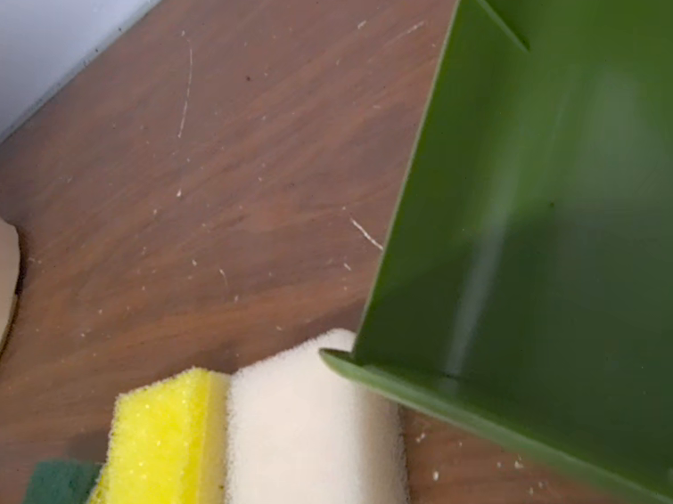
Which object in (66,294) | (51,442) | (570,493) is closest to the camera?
(570,493)

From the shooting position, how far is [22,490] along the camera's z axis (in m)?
0.44

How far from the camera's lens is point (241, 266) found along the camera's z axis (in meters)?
0.34

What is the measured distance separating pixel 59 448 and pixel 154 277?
0.392 ft

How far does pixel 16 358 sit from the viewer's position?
51.4 cm

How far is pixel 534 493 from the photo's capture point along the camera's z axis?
181 millimetres

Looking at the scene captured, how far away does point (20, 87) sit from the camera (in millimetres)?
605

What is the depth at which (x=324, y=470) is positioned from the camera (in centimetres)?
21.5

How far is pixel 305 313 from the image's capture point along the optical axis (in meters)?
0.29

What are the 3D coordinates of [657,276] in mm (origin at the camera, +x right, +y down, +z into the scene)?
(83, 6, 141)

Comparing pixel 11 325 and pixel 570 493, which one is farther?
pixel 11 325

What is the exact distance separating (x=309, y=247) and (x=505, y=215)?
0.14 m

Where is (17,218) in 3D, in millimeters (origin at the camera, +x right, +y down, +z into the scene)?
(-280, -27, 618)

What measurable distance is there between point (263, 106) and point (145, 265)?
12.6 cm

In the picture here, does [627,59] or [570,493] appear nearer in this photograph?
[627,59]

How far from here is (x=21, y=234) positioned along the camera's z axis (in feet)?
1.95

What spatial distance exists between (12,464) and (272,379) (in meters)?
0.29

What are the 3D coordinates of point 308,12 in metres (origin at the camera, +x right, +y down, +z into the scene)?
(-0.012, -0.136, 0.382)

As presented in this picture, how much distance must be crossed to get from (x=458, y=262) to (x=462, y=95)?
47mm

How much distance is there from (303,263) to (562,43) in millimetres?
172

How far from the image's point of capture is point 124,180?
1.597 ft

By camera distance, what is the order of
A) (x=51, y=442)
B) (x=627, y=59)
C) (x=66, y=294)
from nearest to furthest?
1. (x=627, y=59)
2. (x=51, y=442)
3. (x=66, y=294)
